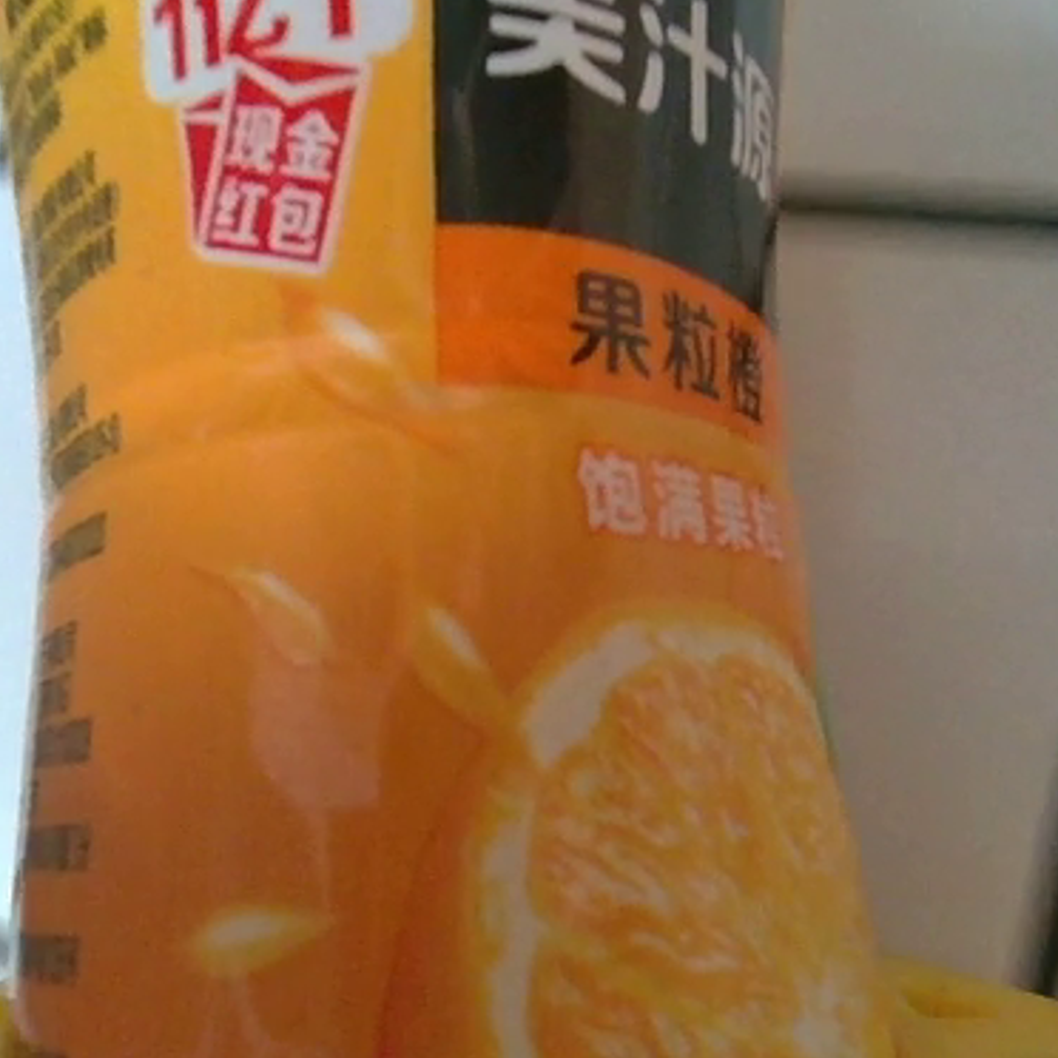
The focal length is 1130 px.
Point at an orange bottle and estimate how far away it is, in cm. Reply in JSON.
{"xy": [442, 925], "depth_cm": 5.4}
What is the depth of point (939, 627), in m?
0.10
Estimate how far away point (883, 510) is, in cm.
10.4
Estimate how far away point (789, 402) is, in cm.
10.8
